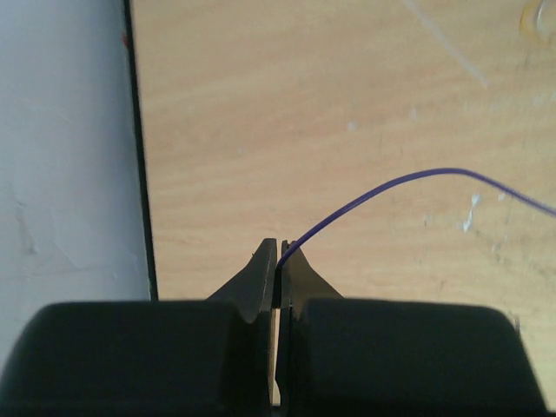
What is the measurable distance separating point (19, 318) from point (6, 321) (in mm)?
12

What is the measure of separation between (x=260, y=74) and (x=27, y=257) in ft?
1.120

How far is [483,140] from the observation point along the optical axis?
34.8 cm

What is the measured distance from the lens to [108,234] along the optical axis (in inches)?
18.31

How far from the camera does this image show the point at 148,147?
480mm

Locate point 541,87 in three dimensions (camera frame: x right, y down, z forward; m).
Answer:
(0.261, -0.121, 0.334)

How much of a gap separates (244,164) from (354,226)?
6.13 inches

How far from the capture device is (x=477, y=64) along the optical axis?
1.158 ft

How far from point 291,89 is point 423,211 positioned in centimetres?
21.2

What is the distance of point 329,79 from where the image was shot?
402mm

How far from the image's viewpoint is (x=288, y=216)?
0.410 metres

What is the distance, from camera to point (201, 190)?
1.472 ft

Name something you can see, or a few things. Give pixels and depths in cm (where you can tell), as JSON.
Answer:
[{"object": "worktop", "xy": [304, 104], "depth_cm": 41.1}, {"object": "thin dark wire", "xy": [391, 184]}]

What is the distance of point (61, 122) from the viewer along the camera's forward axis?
424 millimetres

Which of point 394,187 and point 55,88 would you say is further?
point 55,88

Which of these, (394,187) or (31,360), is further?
(394,187)

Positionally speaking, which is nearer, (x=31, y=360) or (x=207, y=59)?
(x=31, y=360)

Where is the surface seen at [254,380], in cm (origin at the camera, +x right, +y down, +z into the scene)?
(-0.4, 3.0, 5.9)
